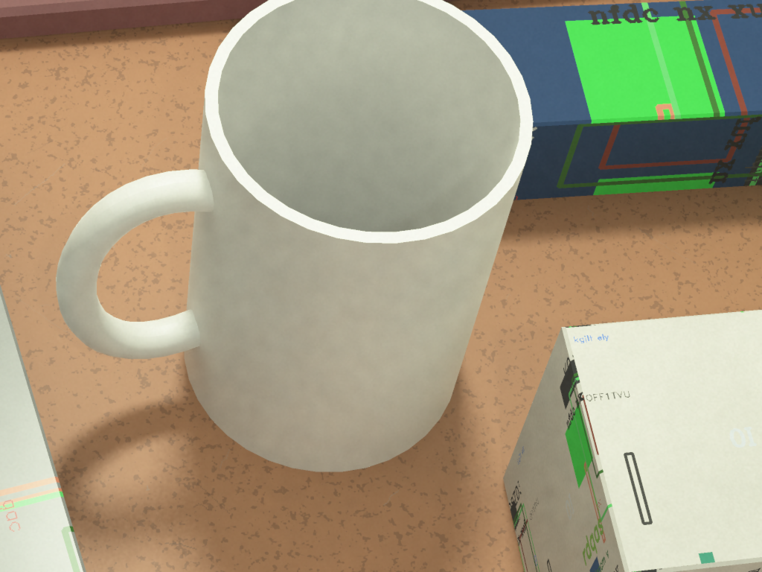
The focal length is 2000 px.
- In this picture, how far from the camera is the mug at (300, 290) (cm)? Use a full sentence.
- The distance from the camera to the mug at (300, 290) is 47.0 centimetres.
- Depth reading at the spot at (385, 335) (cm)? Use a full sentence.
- The spot at (385, 335) lies at roughly 48.4 centimetres from the camera.
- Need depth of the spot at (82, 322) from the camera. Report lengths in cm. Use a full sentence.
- From the lens, the spot at (82, 322) is about 49.9 centimetres away.
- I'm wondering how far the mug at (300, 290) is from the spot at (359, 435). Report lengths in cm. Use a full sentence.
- The straight-line distance between the spot at (359, 435) and the mug at (300, 290) is 7.0 centimetres.
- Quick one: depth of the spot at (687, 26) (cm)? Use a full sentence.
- The spot at (687, 26) has a depth from the camera of 59.5 centimetres.
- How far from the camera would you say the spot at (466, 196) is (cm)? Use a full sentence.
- The range from the camera to the spot at (466, 196) is 52.7 centimetres.
